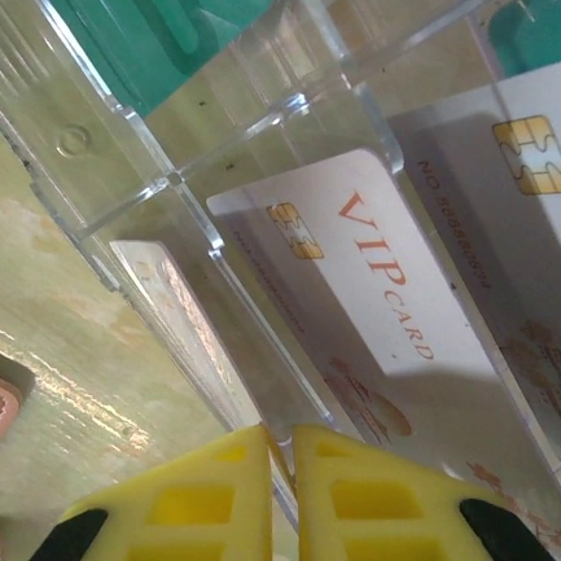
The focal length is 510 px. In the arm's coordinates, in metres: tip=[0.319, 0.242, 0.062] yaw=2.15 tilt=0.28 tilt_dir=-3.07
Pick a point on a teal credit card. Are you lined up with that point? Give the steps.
Teal credit card: at (152, 7)
Where the gripper would land: (256, 354)
Offset right in the image ≈ -0.017 m
Offset up in the image ≈ 0.074 m
Image right, in the arm's axes = (cos(yaw), sin(yaw)) = (cos(2.15), sin(2.15)) = (-0.547, 0.837)
Image up, in the arm's axes = (-sin(yaw), cos(yaw)) = (-0.837, -0.547)
Move = offset right · image right + offset up · image up = -0.017 · (-0.547, 0.837) + 0.074 · (-0.837, -0.547) = (-0.053, -0.055) m
Target = tip + move = (0.319, 0.242) + (-0.053, -0.055) = (0.266, 0.187) m
Distance to move = √((-0.053)² + (-0.055)²) = 0.076 m
Lined up (within 0.02 m)? 0.076 ≥ 0.02, so no
